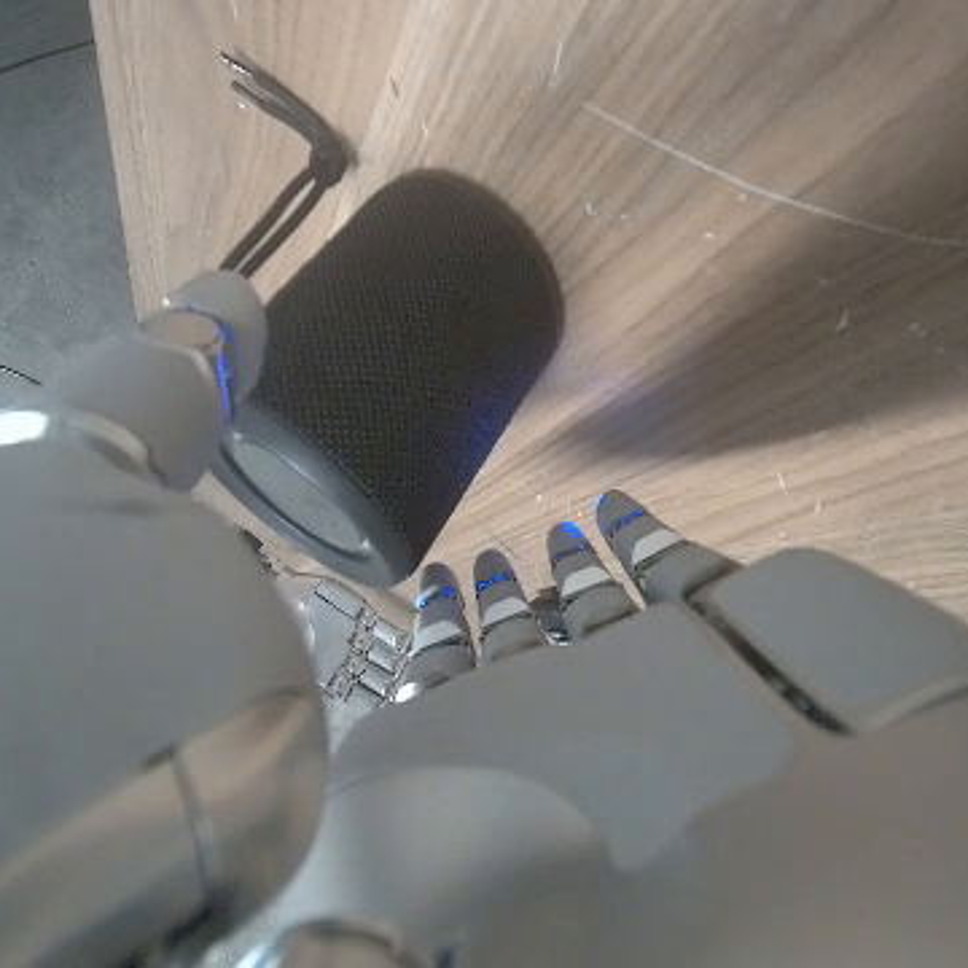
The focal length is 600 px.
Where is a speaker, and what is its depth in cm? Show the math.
Location: (415, 318)
Endpoints: (282, 531), (494, 197)
Size in the image = √((494 − 282)² + (531 − 197)²) = 396 px
Physical size ≈ 11.4 cm
Distance from the camera = focal length × physical size ÷ size in the image = 600 × 11.4 ÷ 396 = 17.3 cm
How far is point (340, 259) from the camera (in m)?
0.17
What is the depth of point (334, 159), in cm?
20.2
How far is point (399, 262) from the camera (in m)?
0.17
